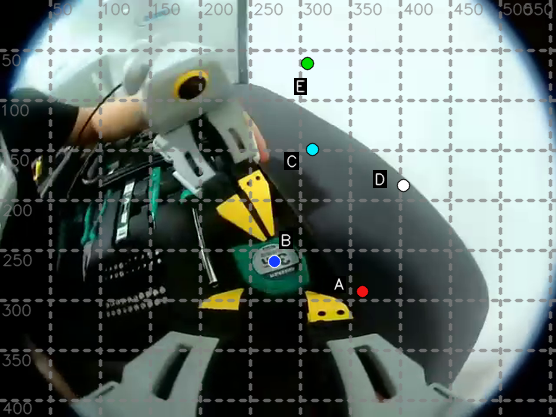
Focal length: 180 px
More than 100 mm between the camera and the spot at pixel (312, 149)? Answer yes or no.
Yes.
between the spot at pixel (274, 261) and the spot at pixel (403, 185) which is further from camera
spot at pixel (403, 185)
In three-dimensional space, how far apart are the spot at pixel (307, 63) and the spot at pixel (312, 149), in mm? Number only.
331
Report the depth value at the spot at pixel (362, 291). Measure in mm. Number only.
133
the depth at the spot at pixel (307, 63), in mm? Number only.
398
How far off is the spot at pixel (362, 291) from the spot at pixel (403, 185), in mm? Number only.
215
